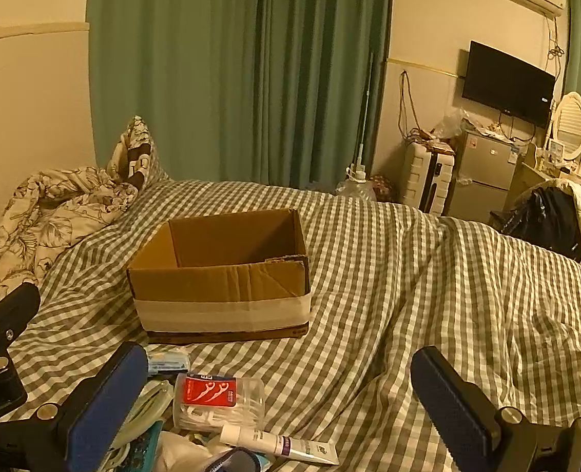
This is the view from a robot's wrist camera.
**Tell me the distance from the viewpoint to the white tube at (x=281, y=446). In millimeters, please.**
239 millimeters.

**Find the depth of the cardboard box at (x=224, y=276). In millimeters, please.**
344 millimeters.

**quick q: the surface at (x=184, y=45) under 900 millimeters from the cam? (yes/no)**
No.

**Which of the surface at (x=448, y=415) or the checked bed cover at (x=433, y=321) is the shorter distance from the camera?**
The surface at (x=448, y=415).

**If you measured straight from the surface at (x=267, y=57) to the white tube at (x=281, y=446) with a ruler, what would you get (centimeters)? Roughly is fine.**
238 centimeters.

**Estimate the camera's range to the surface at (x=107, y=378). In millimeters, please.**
74 millimeters.

